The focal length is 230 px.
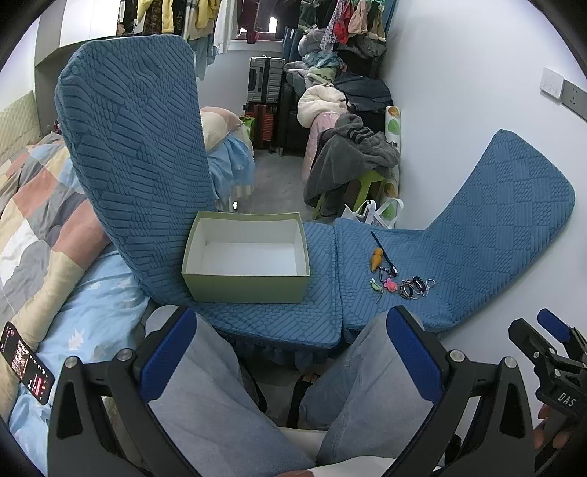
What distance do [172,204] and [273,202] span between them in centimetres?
101.3

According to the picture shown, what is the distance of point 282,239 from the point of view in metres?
0.575

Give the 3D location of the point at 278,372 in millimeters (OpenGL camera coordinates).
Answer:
(-44, -471, -724)

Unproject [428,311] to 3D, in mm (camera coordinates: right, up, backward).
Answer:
(374, -188, -510)

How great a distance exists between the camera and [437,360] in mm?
63

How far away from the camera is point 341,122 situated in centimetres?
97.7

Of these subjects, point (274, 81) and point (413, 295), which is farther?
point (274, 81)

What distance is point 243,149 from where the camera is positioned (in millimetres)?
830

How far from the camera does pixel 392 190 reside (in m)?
1.082

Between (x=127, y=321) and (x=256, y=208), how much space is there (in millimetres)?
1097

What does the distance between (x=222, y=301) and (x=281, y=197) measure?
1061mm

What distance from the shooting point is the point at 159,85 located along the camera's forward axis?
0.863ft

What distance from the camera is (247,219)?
0.509 metres

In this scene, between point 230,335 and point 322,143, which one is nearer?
point 230,335

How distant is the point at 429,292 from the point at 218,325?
56.4 centimetres

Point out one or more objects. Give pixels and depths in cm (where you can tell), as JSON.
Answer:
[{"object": "orange carrot-shaped charm", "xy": [377, 259], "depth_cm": 57.6}, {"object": "blue quilted cushion", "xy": [323, 312], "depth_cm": 47.3}, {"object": "pink charm", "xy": [390, 284], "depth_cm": 53.6}, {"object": "patchwork bed", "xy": [40, 228]}, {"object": "phone", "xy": [26, 363]}]

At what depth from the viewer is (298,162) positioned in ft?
5.796

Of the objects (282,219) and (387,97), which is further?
(387,97)
